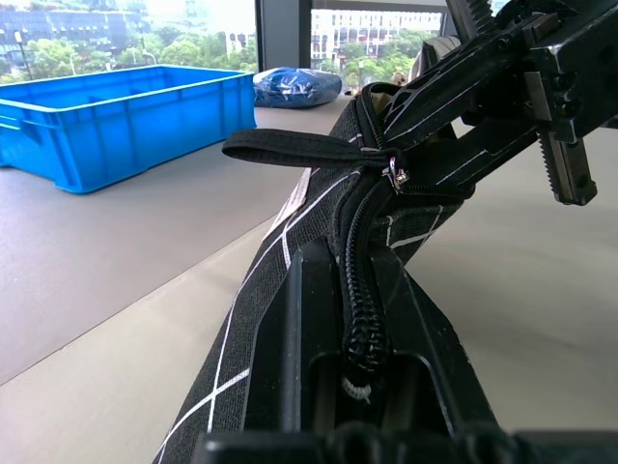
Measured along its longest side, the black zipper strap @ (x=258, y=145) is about 4.7 centimeters.
